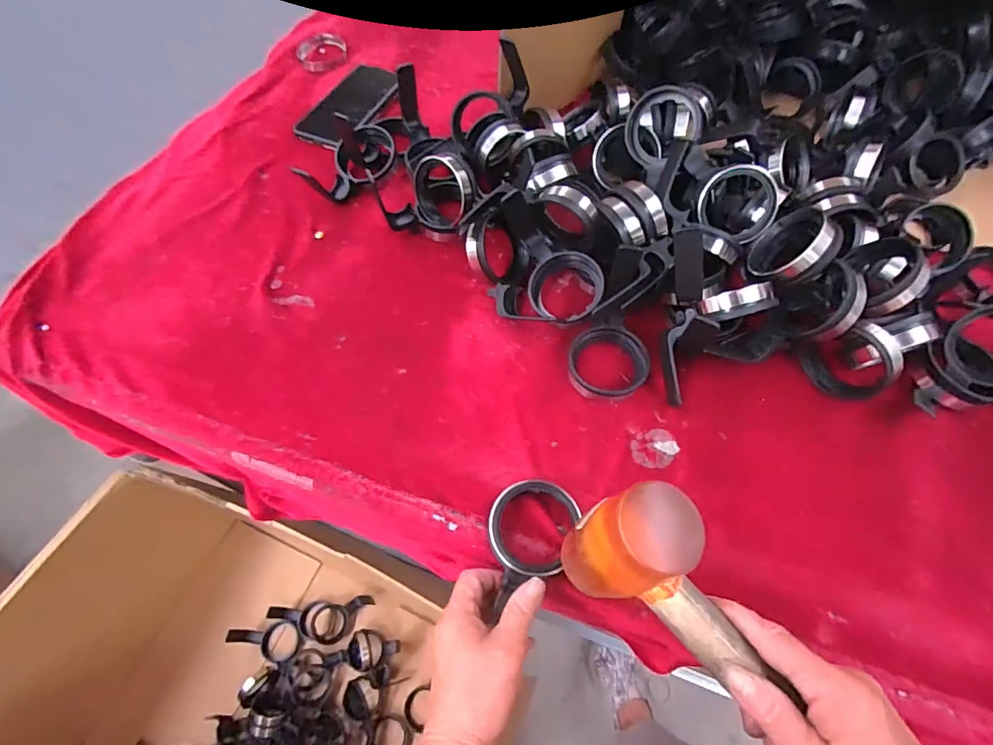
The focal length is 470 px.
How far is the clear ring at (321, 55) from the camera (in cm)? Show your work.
Opposite edges: (295, 52), (347, 52)
Actual size ≈ 7.6 cm
Size in the image = 347 − 295 = 52 px
Depth = focal length × actual size / size in the image = 470 × 7.6 / 52 = 68.7 cm
